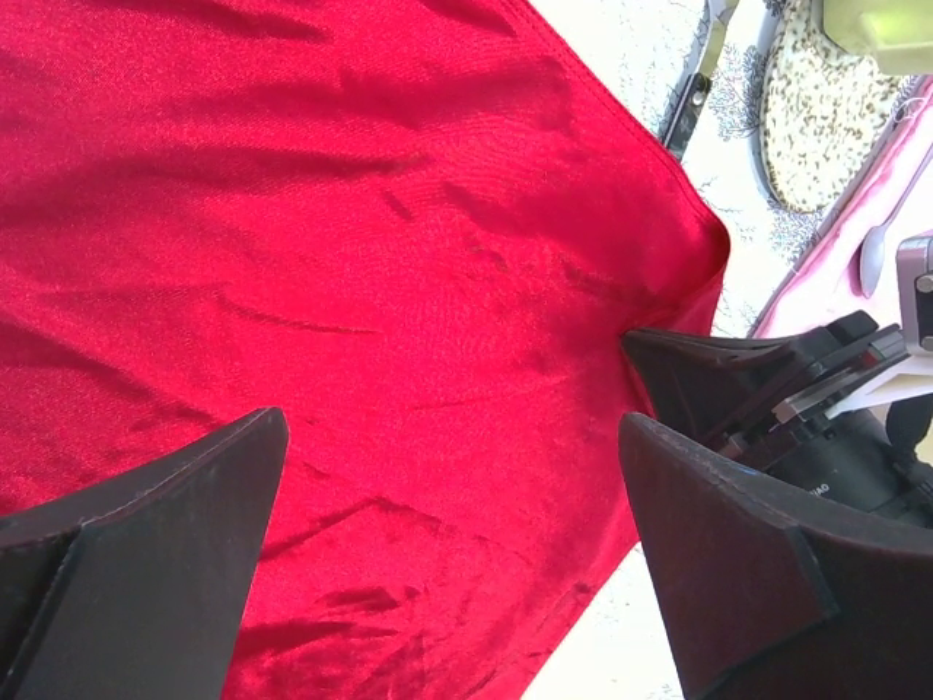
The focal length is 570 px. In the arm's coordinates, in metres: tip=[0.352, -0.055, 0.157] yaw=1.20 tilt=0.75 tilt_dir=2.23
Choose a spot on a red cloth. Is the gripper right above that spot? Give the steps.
Red cloth: at (381, 219)
Spot straight below the gripper: (328, 325)
Offset right in the picture ≈ 0.026 m
Offset up in the picture ≈ 0.049 m
Picture right, in the arm's axes = (cos(yaw), sin(yaw)) = (cos(1.20), sin(1.20)) = (0.362, 0.932)
Picture up, in the arm's axes = (-sin(yaw), cos(yaw)) = (-0.932, 0.362)
Move = offset right × picture right + offset up × picture up = 0.026 × (0.362, 0.932) + 0.049 × (-0.932, 0.362) = (-0.036, 0.042) m
Target = tip + move = (0.352, -0.055) + (-0.036, 0.042) = (0.316, -0.013) m
Length of the move = √((-0.036)² + 0.042²) = 0.055 m
Lined up (within 0.02 m)? 0.055 ≥ 0.02, so no
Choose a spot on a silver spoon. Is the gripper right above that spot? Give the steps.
Silver spoon: at (872, 247)
Spot straight below the gripper: (328, 325)
Offset right in the picture ≈ 0.375 m
Offset up in the picture ≈ 0.029 m
Picture right, in the arm's axes = (cos(yaw), sin(yaw)) = (cos(1.20), sin(1.20)) = (0.362, 0.932)
Picture up, in the arm's axes = (-sin(yaw), cos(yaw)) = (-0.932, 0.362)
Move = offset right × picture right + offset up × picture up = 0.375 × (0.362, 0.932) + 0.029 × (-0.932, 0.362) = (0.109, 0.360) m
Target = tip + move = (0.352, -0.055) + (0.109, 0.360) = (0.461, 0.305) m
Length of the move = √(0.109² + 0.360²) = 0.376 m
Lined up (within 0.02 m)? 0.376 ≥ 0.02, so no
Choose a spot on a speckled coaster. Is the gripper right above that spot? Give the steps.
Speckled coaster: at (827, 102)
Spot straight below the gripper: (328, 325)
Offset right in the picture ≈ 0.307 m
Offset up in the picture ≈ 0.118 m
Picture right, in the arm's axes = (cos(yaw), sin(yaw)) = (cos(1.20), sin(1.20)) = (0.362, 0.932)
Picture up, in the arm's axes = (-sin(yaw), cos(yaw)) = (-0.932, 0.362)
Move = offset right × picture right + offset up × picture up = 0.307 × (0.362, 0.932) + 0.118 × (-0.932, 0.362) = (0.001, 0.329) m
Target = tip + move = (0.352, -0.055) + (0.001, 0.329) = (0.353, 0.274) m
Length of the move = √(0.001² + 0.329²) = 0.329 m
Lined up (within 0.02 m)? 0.329 ≥ 0.02, so no
